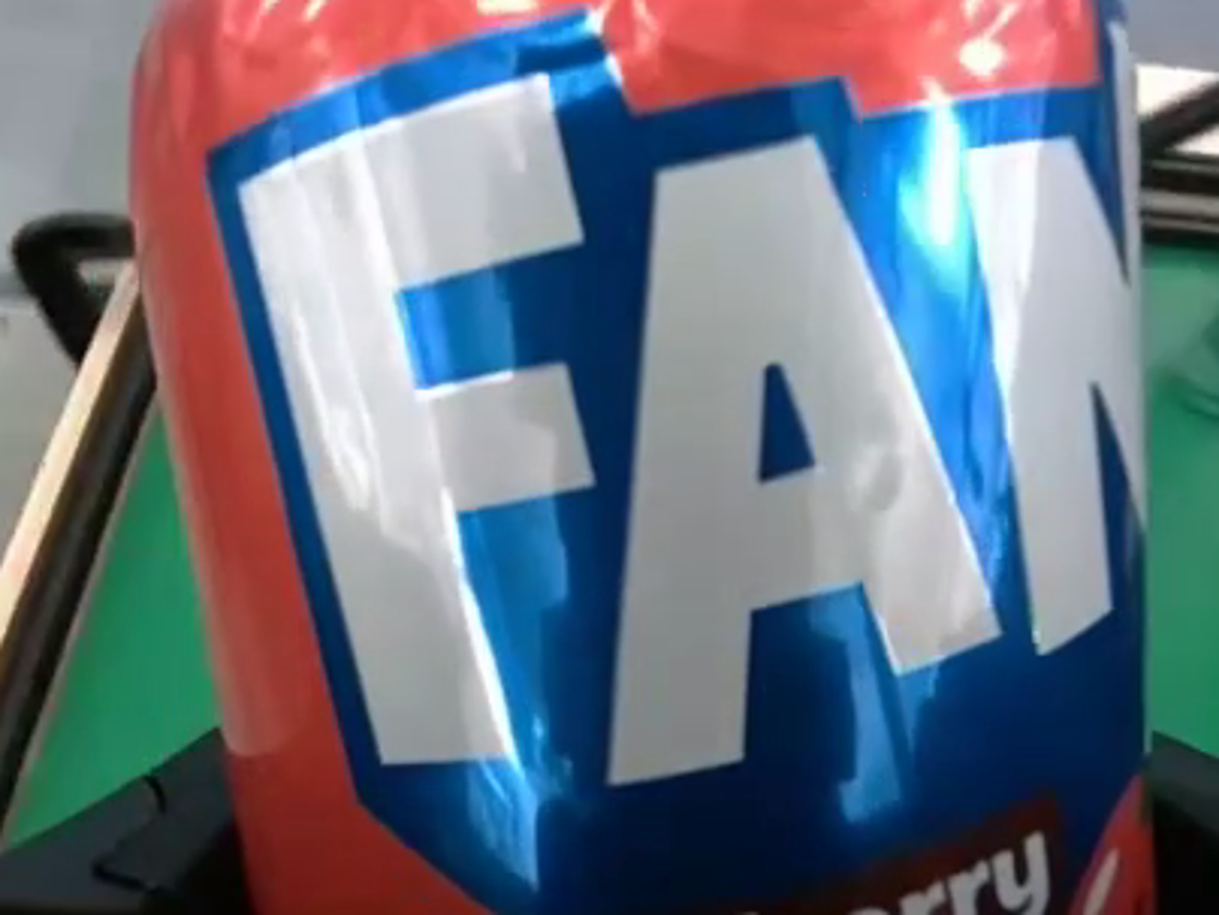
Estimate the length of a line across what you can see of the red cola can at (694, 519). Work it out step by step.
Actual size ≈ 6.3 cm
Edge pixels: (192, 522), (1143, 518)
Size in pixels = √((1143 - 192)² + (522 - 518)²) = 951 px
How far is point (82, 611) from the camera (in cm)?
48.2
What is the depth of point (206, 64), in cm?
6.0
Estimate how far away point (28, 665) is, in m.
0.462
